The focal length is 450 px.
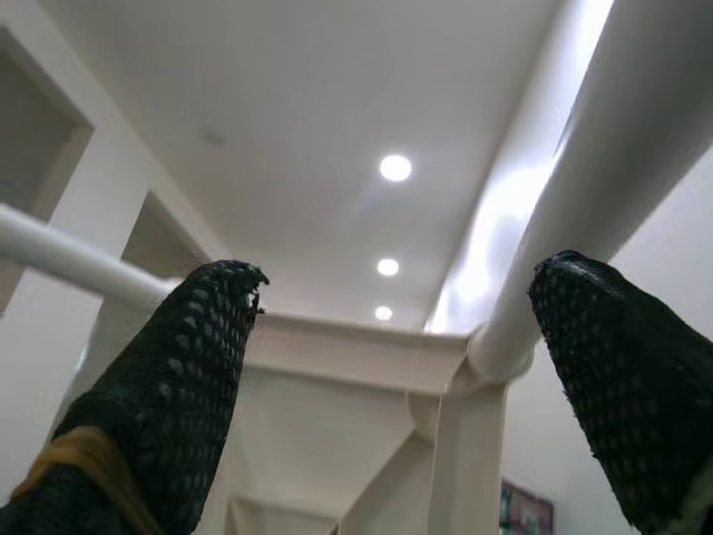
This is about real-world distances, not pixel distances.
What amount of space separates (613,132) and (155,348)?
0.133 meters

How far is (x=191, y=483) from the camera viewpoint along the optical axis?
63 mm

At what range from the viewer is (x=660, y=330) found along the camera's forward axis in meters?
0.066

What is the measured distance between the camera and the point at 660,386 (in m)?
0.063

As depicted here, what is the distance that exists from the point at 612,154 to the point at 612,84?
0.78 inches

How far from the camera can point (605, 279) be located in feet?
0.258

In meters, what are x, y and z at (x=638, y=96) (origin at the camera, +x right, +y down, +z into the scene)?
(0.078, -0.046, 0.125)

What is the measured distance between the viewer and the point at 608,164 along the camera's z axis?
0.441 ft

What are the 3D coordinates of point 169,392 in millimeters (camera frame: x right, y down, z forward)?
(-25, 18, 61)

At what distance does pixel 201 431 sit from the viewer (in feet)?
0.214

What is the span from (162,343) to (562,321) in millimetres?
69

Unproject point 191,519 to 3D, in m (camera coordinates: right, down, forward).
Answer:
(-0.024, 0.037, 0.065)

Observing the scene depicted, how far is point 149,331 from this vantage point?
0.226 ft

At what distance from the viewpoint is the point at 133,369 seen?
6.2cm

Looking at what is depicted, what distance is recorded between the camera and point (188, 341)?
2.66 inches

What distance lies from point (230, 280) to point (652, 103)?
0.400 feet
